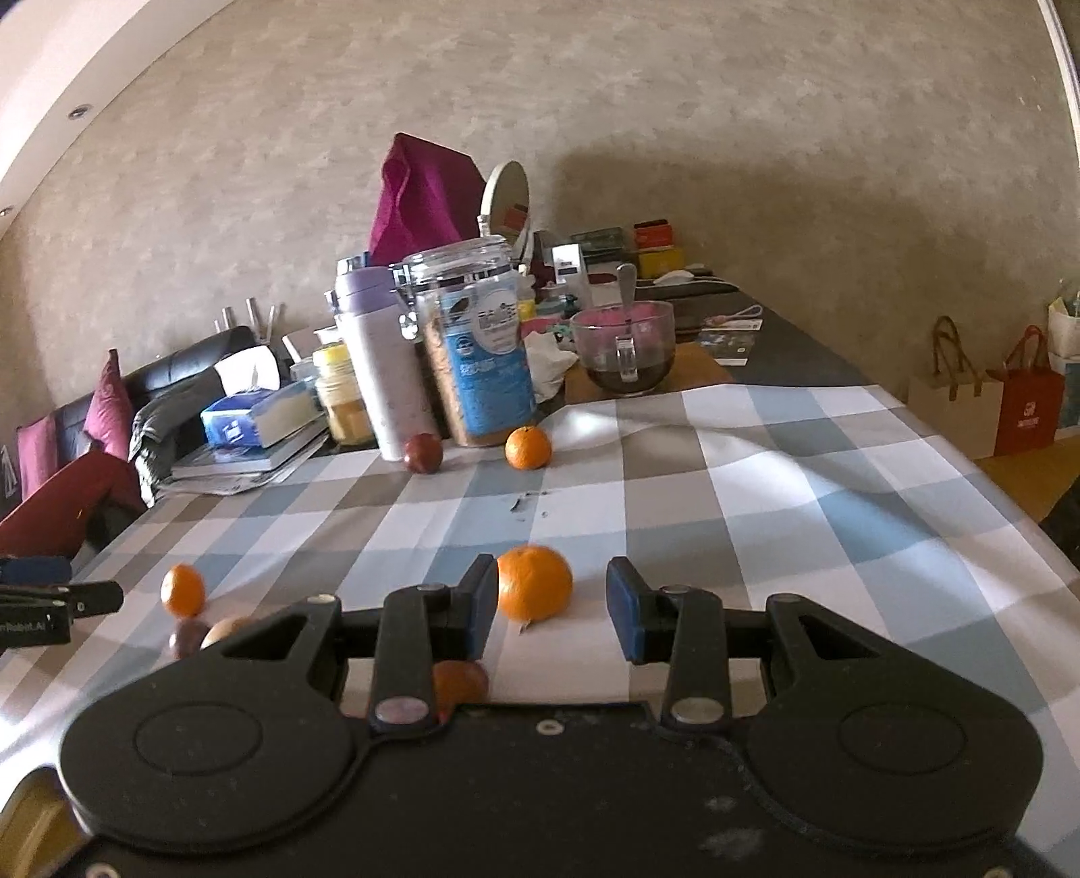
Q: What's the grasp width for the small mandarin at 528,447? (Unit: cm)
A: Best guess: 3.9 cm.
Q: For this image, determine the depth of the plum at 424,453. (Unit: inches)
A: I'd say 17.1 in.
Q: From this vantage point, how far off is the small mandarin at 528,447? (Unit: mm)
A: 407 mm.
